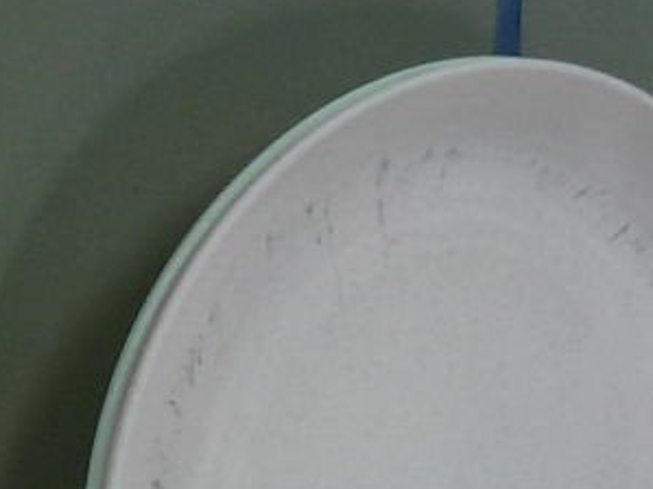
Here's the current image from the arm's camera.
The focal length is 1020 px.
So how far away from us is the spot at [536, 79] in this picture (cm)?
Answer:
The distance between the lens and the spot at [536, 79] is 26.1 centimetres.
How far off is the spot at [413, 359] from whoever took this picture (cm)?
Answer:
The spot at [413, 359] appears at a camera distance of 27.3 centimetres.
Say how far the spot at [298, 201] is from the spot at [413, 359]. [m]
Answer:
A string stretched from the spot at [298, 201] to the spot at [413, 359] would measure 0.059 metres.
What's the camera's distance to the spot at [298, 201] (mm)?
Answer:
In camera coordinates, the spot at [298, 201] has a depth of 243 millimetres.
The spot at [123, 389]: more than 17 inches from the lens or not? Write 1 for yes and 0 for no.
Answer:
0
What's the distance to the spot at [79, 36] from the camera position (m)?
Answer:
The spot at [79, 36] is at a depth of 0.231 metres.
